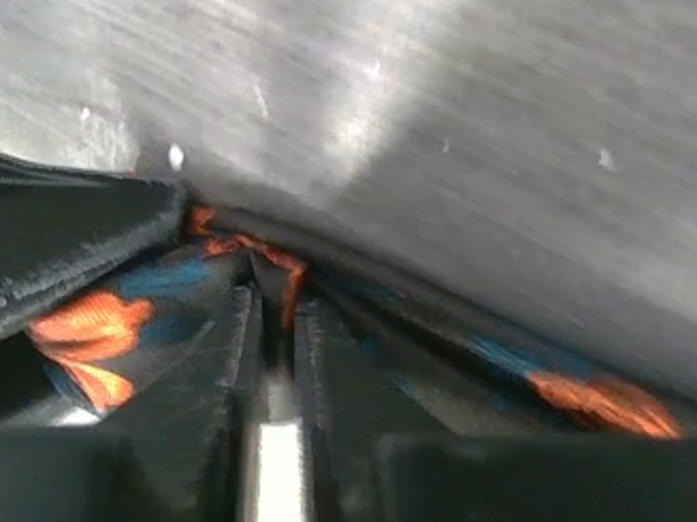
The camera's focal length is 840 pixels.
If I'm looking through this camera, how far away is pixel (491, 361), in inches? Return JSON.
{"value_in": 5.2}

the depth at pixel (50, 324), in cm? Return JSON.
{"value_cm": 14.4}

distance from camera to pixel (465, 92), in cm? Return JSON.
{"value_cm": 11.2}

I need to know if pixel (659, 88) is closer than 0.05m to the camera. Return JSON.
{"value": false}

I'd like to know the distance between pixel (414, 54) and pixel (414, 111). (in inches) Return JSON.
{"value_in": 0.4}

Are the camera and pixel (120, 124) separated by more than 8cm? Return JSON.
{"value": true}

